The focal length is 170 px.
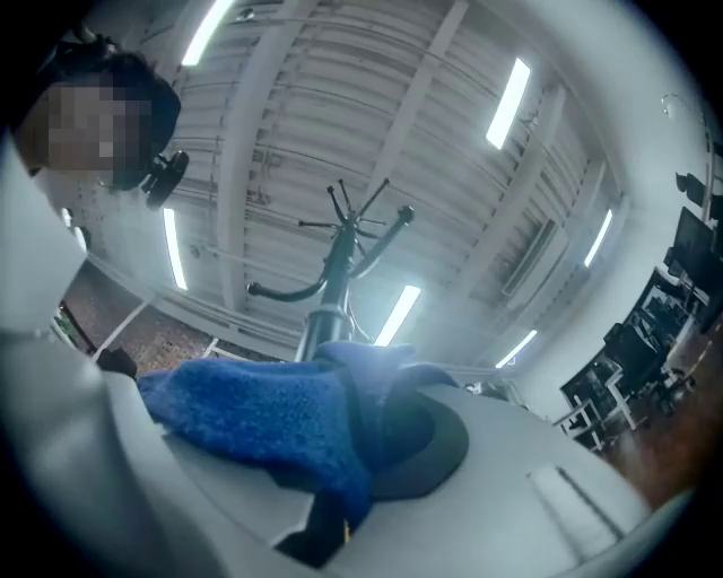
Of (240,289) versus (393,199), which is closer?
(393,199)

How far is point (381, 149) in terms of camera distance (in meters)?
1.607

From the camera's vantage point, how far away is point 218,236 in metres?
1.730

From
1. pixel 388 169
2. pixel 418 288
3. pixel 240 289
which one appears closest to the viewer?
pixel 388 169

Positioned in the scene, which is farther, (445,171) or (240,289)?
(240,289)

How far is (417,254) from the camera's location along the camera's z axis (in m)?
2.299

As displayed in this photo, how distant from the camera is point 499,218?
186.2 centimetres

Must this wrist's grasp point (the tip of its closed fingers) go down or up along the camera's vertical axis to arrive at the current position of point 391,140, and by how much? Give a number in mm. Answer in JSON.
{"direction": "up", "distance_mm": 1509}

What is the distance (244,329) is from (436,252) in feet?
10.988

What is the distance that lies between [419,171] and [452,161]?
43.7cm

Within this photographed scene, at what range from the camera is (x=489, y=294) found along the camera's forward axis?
104.35 inches

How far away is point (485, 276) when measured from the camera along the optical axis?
245.8 centimetres

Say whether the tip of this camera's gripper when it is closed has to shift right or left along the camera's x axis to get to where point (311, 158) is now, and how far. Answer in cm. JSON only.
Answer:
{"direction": "left", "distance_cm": 61.4}

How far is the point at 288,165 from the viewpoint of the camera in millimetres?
1654

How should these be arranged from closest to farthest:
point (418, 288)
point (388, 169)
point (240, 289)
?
1. point (388, 169)
2. point (418, 288)
3. point (240, 289)

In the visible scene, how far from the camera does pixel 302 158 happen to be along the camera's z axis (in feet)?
5.331

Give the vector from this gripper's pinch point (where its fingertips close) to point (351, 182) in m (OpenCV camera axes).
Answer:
(-0.152, -1.244, 1.700)

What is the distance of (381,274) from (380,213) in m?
0.866

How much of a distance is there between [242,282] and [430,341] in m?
3.620

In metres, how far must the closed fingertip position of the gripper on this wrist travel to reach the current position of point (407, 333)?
3.289

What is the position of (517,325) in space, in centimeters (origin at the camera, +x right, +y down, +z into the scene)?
(315.9, 86.1, 277.6)

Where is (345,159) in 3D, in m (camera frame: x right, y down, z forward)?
(-0.231, -1.409, 1.663)

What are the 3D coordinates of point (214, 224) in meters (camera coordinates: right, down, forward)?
(-2.211, -0.881, 1.918)

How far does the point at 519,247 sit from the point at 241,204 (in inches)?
162.18

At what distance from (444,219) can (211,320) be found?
4214 mm

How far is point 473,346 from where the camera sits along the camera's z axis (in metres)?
3.421

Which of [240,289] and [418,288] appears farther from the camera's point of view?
[240,289]
